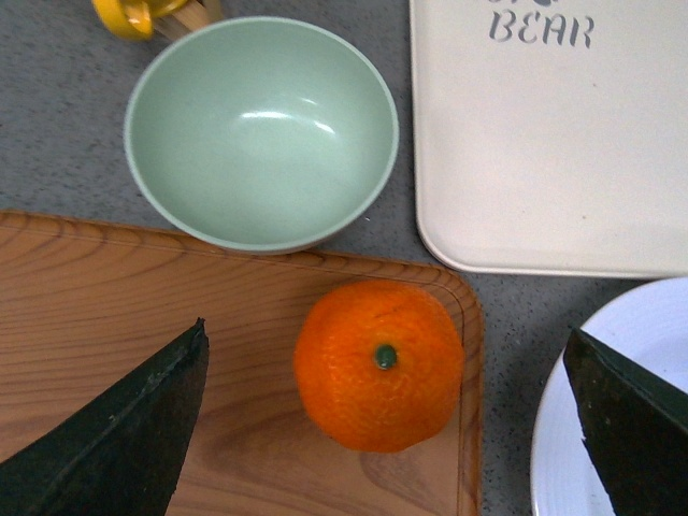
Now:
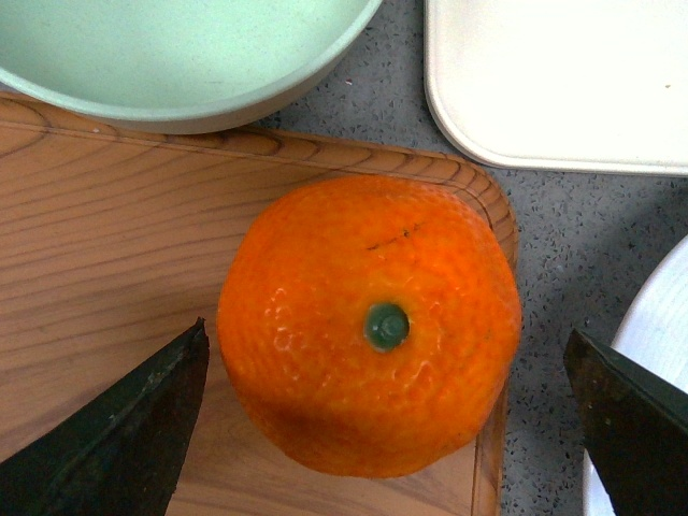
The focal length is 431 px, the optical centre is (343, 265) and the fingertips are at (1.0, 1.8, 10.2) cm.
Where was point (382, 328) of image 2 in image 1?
[383, 357]
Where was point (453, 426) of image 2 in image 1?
[422, 412]
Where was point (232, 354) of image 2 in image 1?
[304, 374]
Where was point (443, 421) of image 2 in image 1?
[416, 409]
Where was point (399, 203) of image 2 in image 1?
[391, 294]
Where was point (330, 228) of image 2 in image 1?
[356, 306]
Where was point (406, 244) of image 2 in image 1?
[395, 314]
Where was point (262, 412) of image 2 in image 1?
[320, 403]
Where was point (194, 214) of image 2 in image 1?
[270, 302]
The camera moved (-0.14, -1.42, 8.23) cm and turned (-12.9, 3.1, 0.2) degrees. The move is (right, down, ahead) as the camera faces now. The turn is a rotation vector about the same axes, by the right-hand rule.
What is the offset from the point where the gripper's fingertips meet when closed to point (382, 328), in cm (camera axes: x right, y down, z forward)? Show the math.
Same point in image 1: (383, 357)
Lens distortion: small
With the camera's turn undone = (383, 357) rotated by (12.9, -3.1, -0.2) degrees = (359, 258)
Shift in y = 258 - 328 = -70 px
Pixels from centre = 258 - 265 = -7 px
Depth = (focal length * move down - pixels from centre * move ahead) / shift = (431 * (-1.42) - (-7) * 8.23) / (-70) = (-612.02 - (-57.61)) / (-70) = -554.41 / (-70) = 7.9 cm
Right of the camera = (x - centre x) * depth / focal length = (382 - 343) * 7.9 / 431 = 0.7 cm
Down from the camera = (y - centre y) * depth / focal length = (328 - 265) * 7.9 / 431 = 1.2 cm
From the fingertips = (right, down, depth) - fingertips = (0.7, 1.2, 7.9) - (1.0, 1.8, 10.2) = (-0.3, -0.6, -2.3) cm
Would closing now pinch that exact spot? maybe
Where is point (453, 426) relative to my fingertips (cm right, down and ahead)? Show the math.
Same point in image 1: (422, 412)
Lens distortion: small
With the camera's turn undone = (422, 412) rotated by (12.9, -3.1, -0.2) degrees = (395, 309)
Shift in y = 309 - 426 = -117 px
Pixels from centre = 309 - 265 = 44 px
Depth = (focal length * move down - pixels from centre * move ahead) / shift = (431 * (-1.42) - 44 * 8.23) / (-117) = (-612.02 - 362.12) / (-117) = -974.14 / (-117) = 8.3 cm
Right of the camera = (x - centre x) * depth / focal length = (453 - 343) * 8.3 / 431 = 2.1 cm
Down from the camera = (y - centre y) * depth / focal length = (426 - 265) * 8.3 / 431 = 3.1 cm
From the fingertips = (right, down, depth) - fingertips = (2.1, 3.1, 8.3) - (1.0, 1.8, 10.2) = (1.1, 1.3, -1.9) cm
Would closing now pinch that exact spot? yes
